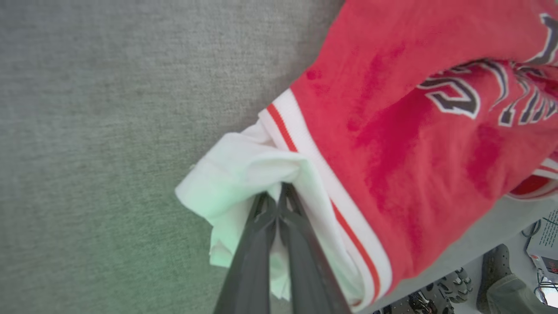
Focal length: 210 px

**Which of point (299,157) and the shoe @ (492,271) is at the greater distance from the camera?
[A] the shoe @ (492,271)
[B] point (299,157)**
A

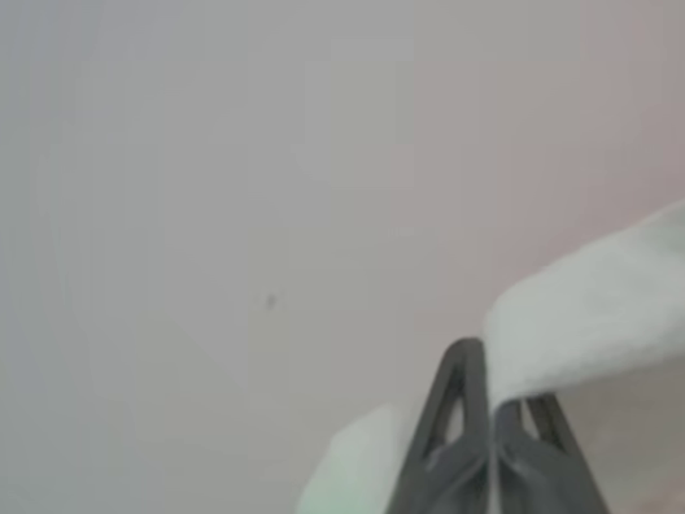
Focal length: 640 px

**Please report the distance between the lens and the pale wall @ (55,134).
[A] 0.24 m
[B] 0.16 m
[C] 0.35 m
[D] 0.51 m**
C

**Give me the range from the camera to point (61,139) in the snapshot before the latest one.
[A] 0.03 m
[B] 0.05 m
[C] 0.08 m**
C

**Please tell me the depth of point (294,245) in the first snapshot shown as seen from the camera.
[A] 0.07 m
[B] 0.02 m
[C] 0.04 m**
A

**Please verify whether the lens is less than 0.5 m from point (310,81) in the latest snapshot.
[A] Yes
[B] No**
A

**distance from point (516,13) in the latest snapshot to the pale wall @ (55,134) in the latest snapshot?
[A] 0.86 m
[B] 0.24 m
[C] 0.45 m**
B

